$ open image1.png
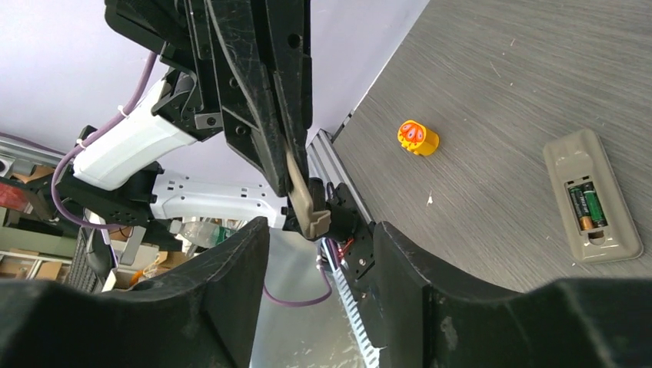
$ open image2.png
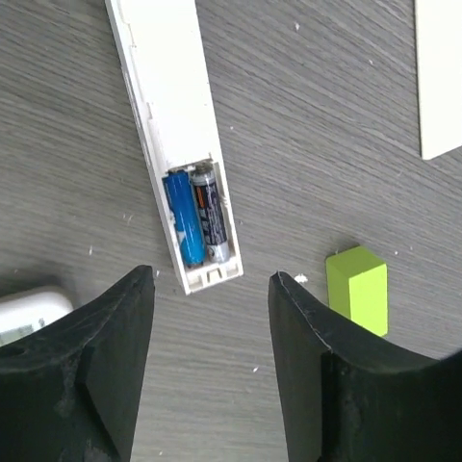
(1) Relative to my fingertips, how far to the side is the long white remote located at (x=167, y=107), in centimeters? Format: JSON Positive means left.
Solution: {"left_cm": 1.6}
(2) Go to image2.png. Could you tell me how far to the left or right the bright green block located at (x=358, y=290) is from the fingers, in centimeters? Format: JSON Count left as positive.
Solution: {"left_cm": -7.8}
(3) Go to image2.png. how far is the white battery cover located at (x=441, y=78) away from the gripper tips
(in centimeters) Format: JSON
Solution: {"value_cm": 17.0}
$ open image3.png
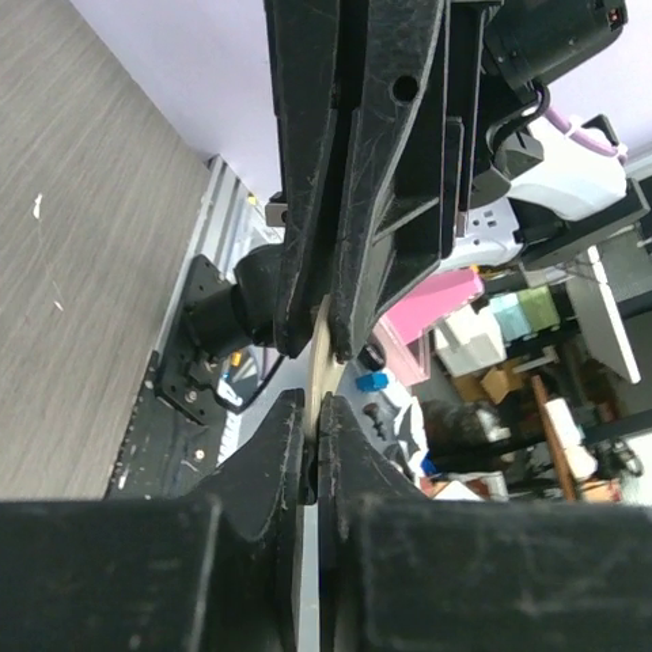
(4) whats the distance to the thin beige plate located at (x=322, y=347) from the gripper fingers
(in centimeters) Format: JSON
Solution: {"value_cm": 1.4}
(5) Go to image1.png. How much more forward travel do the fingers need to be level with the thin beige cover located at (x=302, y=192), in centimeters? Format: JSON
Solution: {"value_cm": 1.3}
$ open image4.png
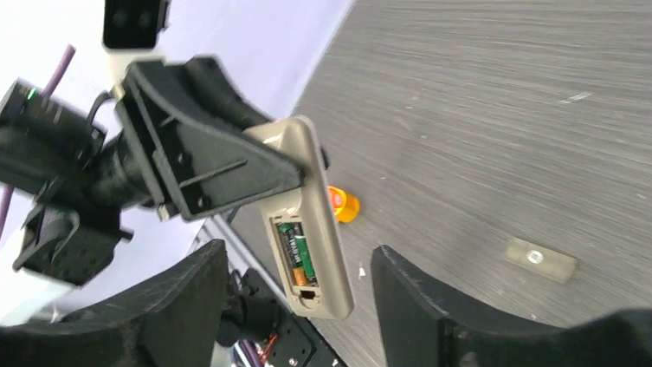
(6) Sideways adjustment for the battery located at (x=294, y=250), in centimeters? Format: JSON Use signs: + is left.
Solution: {"left_cm": 0.5}
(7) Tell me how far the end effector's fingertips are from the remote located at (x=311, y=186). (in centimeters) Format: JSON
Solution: {"value_cm": 7.1}
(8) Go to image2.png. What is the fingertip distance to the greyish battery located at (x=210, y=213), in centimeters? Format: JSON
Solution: {"value_cm": 4.0}
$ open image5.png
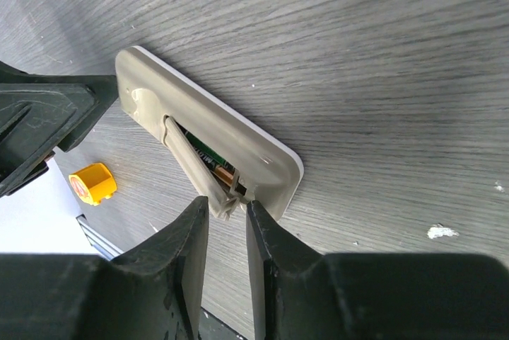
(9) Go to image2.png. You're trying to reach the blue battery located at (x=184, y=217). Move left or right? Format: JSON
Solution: {"value": "left"}
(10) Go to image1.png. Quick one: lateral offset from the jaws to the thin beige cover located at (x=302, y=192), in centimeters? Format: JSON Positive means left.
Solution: {"left_cm": 0.9}
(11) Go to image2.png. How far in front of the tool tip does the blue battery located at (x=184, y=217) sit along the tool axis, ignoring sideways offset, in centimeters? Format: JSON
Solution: {"value_cm": 3.5}
